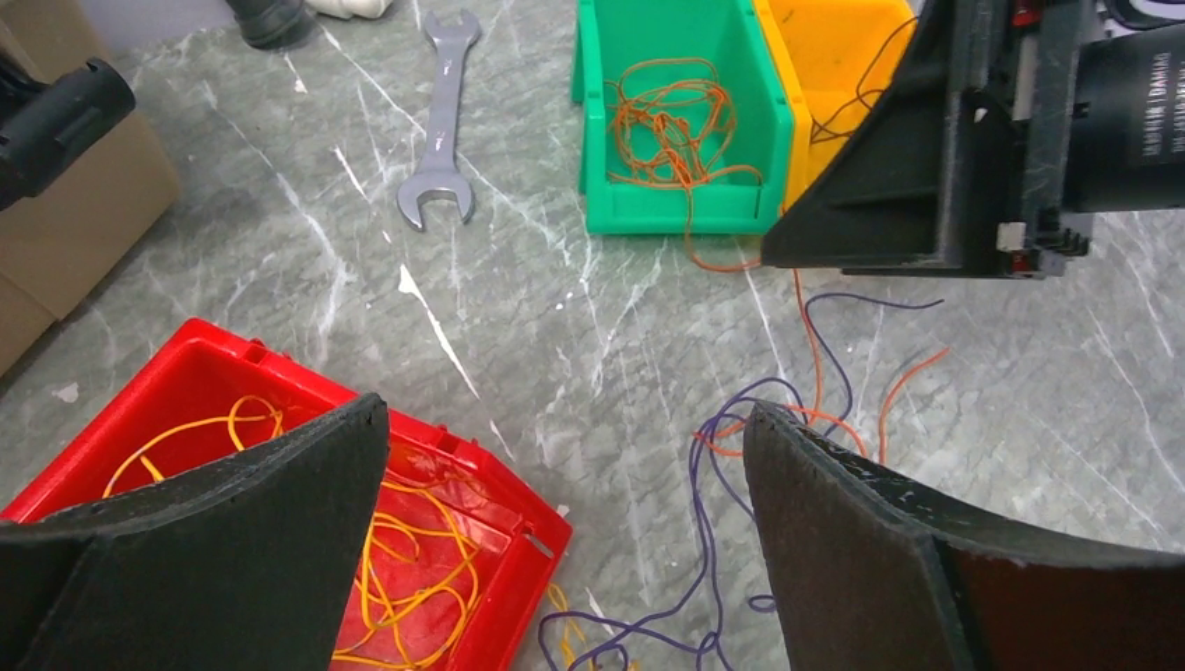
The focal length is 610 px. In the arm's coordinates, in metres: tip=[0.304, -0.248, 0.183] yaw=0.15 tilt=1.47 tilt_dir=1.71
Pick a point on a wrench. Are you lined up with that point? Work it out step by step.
Wrench: at (440, 126)
Spot straight below the gripper: (542, 543)
Gap right in the picture ≈ -0.086 m
Gap up in the picture ≈ 0.288 m
Picture right, in the arm's axes = (cos(yaw), sin(yaw)) = (cos(0.15), sin(0.15)) = (0.989, 0.149)
Picture up, in the arm's axes = (-sin(yaw), cos(yaw)) = (-0.149, 0.989)
Move = gap right · picture right + gap up · picture up = -0.086 · (0.989, 0.149) + 0.288 · (-0.149, 0.989) = (-0.128, 0.272) m
Target = tip + move = (0.304, -0.248) + (-0.128, 0.272) = (0.176, 0.024) m
Length of the move = √((-0.128)² + 0.272²) = 0.301 m
Lined up (within 0.02 m)? 0.301 ≥ 0.02, so no
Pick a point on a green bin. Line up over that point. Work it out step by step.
Green bin: at (671, 211)
Spot straight below the gripper: (542, 543)
Gap right in the picture ≈ 0.066 m
Gap up in the picture ≈ 0.195 m
Picture right, in the arm's axes = (cos(yaw), sin(yaw)) = (cos(0.15), sin(0.15)) = (0.989, 0.149)
Picture up, in the arm's axes = (-sin(yaw), cos(yaw)) = (-0.149, 0.989)
Move = gap right · picture right + gap up · picture up = 0.066 · (0.989, 0.149) + 0.195 · (-0.149, 0.989) = (0.036, 0.203) m
Target = tip + move = (0.304, -0.248) + (0.036, 0.203) = (0.340, -0.045) m
Length of the move = √(0.036² + 0.203²) = 0.206 m
Lined up before moving (within 0.02 m)? 0.206 ≥ 0.02, so no
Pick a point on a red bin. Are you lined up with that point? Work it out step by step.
Red bin: at (106, 455)
Spot straight below the gripper: (542, 543)
Gap right in the picture ≈ -0.165 m
Gap up in the picture ≈ 0.018 m
Picture right, in the arm's axes = (cos(yaw), sin(yaw)) = (cos(0.15), sin(0.15)) = (0.989, 0.149)
Picture up, in the arm's axes = (-sin(yaw), cos(yaw)) = (-0.149, 0.989)
Move = gap right · picture right + gap up · picture up = -0.165 · (0.989, 0.149) + 0.018 · (-0.149, 0.989) = (-0.166, -0.007) m
Target = tip + move = (0.304, -0.248) + (-0.166, -0.007) = (0.138, -0.255) m
Length of the move = √((-0.166)² + (-0.007)²) = 0.166 m
Lined up (within 0.02 m)? 0.166 ≥ 0.02, so no
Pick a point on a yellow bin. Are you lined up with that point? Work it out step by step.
Yellow bin: at (837, 58)
Spot straight below the gripper: (542, 543)
Gap right in the picture ≈ 0.211 m
Gap up in the picture ≈ 0.378 m
Picture right, in the arm's axes = (cos(yaw), sin(yaw)) = (cos(0.15), sin(0.15)) = (0.989, 0.149)
Picture up, in the arm's axes = (-sin(yaw), cos(yaw)) = (-0.149, 0.989)
Move = gap right · picture right + gap up · picture up = 0.211 · (0.989, 0.149) + 0.378 · (-0.149, 0.989) = (0.152, 0.405) m
Target = tip + move = (0.304, -0.248) + (0.152, 0.405) = (0.456, 0.157) m
Length of the move = √(0.152² + 0.405²) = 0.433 m
Lined up (within 0.02 m)? 0.433 ≥ 0.02, so no
